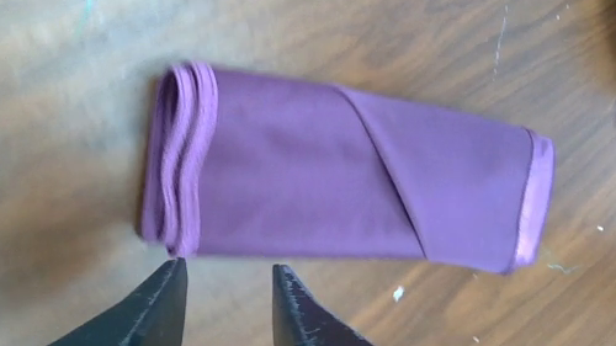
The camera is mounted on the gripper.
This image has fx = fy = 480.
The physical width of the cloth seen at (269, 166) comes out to 8.2 centimetres.
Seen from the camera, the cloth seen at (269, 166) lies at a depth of 21.6 centimetres.
